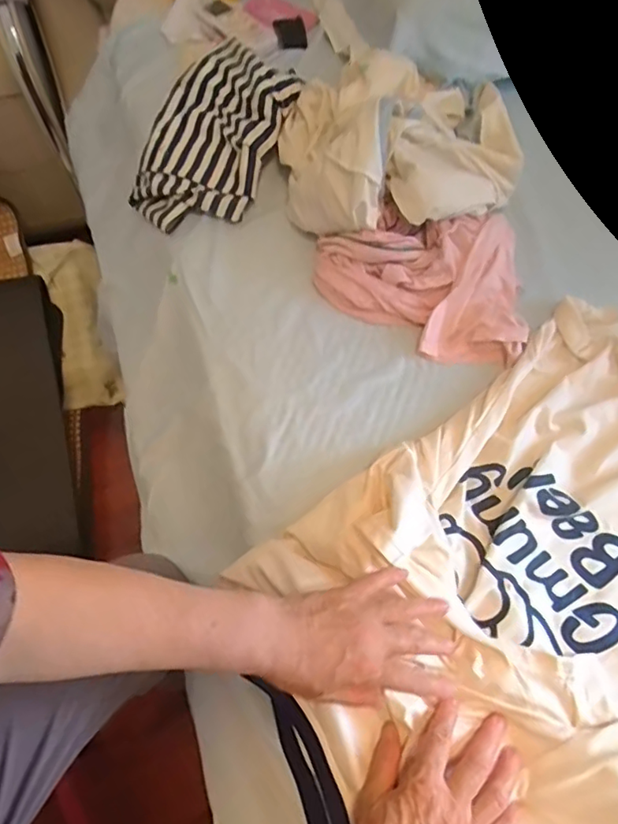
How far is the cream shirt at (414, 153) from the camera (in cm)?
63.4
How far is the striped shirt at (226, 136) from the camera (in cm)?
68.8
